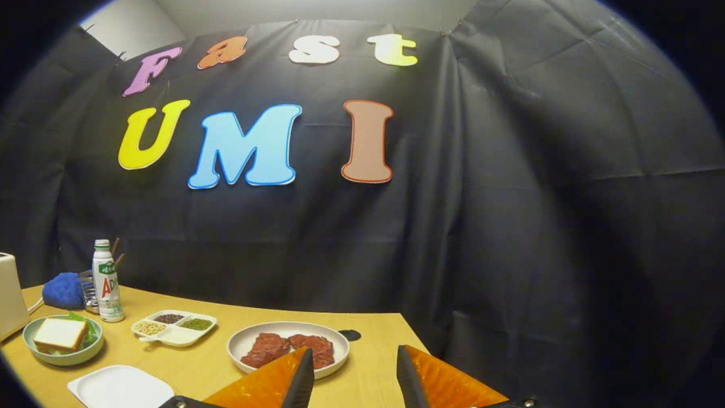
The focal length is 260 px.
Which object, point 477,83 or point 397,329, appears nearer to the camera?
point 397,329

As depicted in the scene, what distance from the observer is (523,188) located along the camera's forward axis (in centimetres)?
59.2

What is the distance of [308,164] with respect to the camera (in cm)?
72.8

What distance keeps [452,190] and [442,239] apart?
16.0cm

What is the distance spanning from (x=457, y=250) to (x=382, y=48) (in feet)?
2.895

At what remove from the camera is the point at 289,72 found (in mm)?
794

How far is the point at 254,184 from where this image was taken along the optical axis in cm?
69.9

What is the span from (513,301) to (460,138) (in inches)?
21.33

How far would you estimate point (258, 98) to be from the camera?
760mm

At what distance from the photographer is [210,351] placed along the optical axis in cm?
31.9

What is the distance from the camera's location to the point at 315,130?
0.750 metres

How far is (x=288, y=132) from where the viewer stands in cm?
73.8

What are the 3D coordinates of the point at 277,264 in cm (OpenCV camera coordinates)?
(-23.3, 18.5, 67.5)

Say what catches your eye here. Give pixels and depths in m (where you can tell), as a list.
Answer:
- white bottle (106,292)
- bare white square tray (120,394)
- round white plate (287,347)
- small divided dish (174,328): 0.360 m
- green bowl (68,357)
- blue cloth (63,292)

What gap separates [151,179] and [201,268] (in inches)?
16.04

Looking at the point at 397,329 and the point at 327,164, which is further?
the point at 327,164

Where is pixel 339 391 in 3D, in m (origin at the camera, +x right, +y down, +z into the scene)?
(-0.029, 0.270, 0.254)
